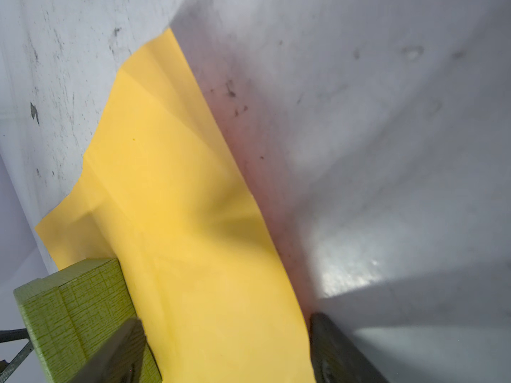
Laterally, the box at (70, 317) lies away from the gripper tips by 0.133 m to the left.
Right now, the paper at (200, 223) is 0.042 m from the gripper tips.
From the viewpoint of this photo, the box is 0.208 m away.
